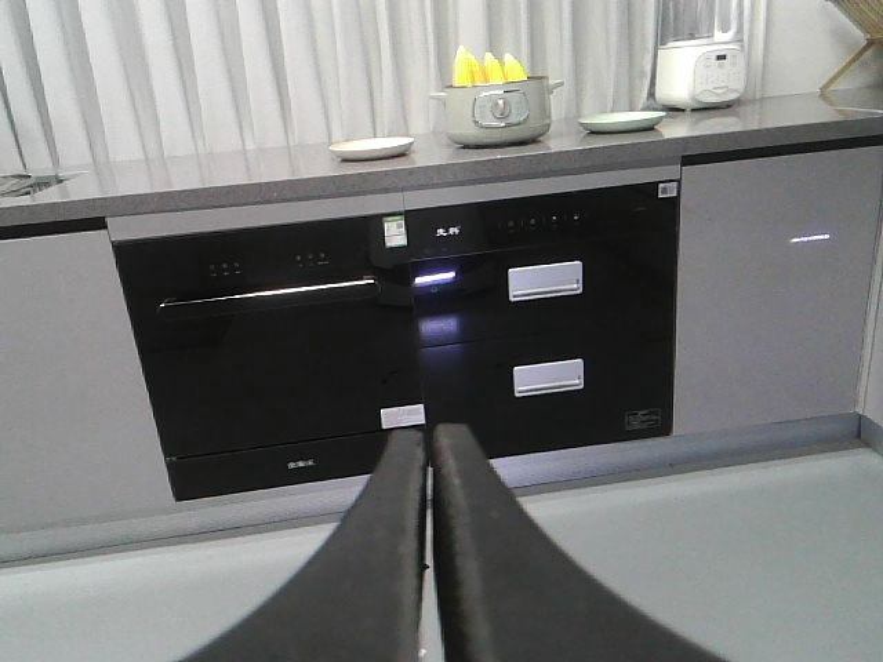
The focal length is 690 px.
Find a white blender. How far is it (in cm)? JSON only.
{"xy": [700, 54], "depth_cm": 176.3}
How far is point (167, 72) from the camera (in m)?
1.86
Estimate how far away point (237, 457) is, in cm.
155.9
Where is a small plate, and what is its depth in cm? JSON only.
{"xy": [373, 148], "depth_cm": 148.0}
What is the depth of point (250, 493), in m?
1.60
